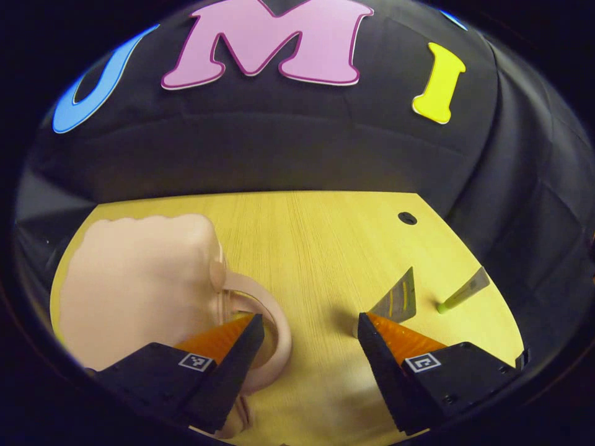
Between the green cap at (464, 292) and the spot at (379, 90), the one lying at greater depth is the spot at (379, 90).
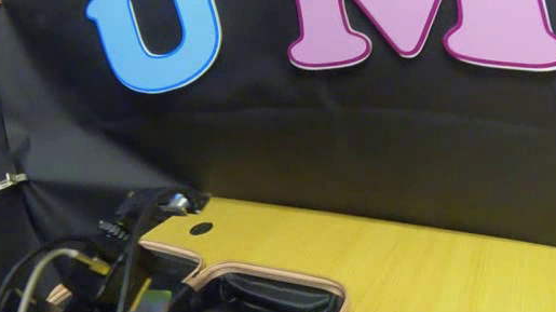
Between the spot at (381, 214) and the suitcase at (281, 276), the one lying at greater depth is the spot at (381, 214).
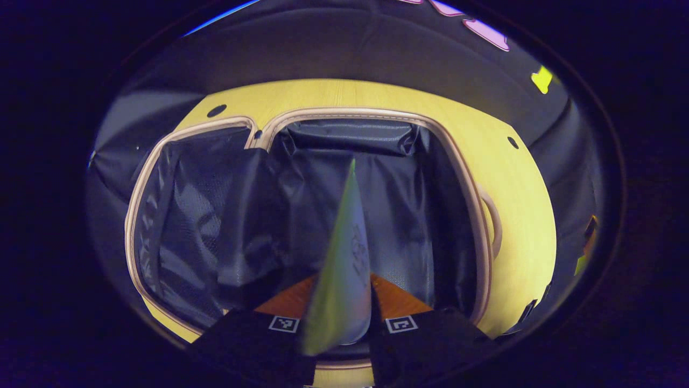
Between the pink suitcase at (483, 237) and the spot at (295, 212), the one lying at greater depth is the spot at (295, 212).
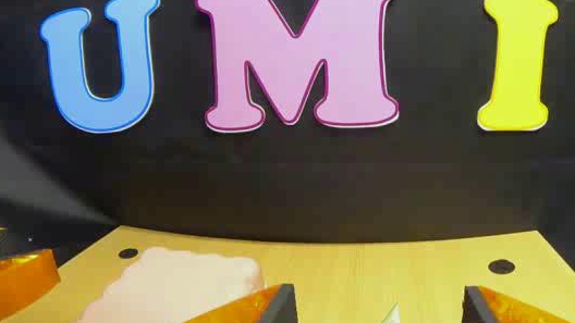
Between the spot at (540, 132) and the spot at (460, 312), the one lying at greater depth is the spot at (540, 132).
